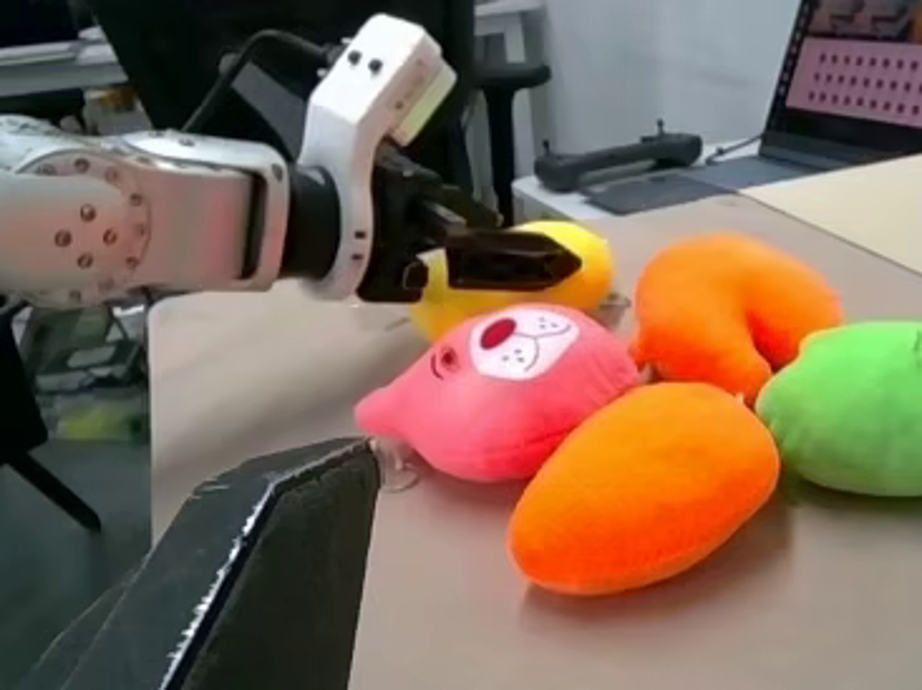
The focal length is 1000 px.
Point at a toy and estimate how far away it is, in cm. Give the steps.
Location: (505, 389)
Edge pixels: (424, 454), (596, 322)
Apparent size = √((596 − 424)² + (454 − 322)²) = 217 px
True size ≈ 8.5 cm
Depth = focal length × true size / apparent size = 1000 × 8.5 / 217 = 39.2 cm
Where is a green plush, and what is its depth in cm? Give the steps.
Location: (885, 409)
Edge pixels: (905, 323), (905, 494)
Apparent size = 494 − 323 = 171 px
True size ≈ 6.2 cm
Depth = focal length × true size / apparent size = 1000 × 6.2 / 171 = 36.3 cm
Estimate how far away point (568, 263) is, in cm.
49.2
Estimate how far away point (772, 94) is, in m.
1.271
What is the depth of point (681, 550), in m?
0.313
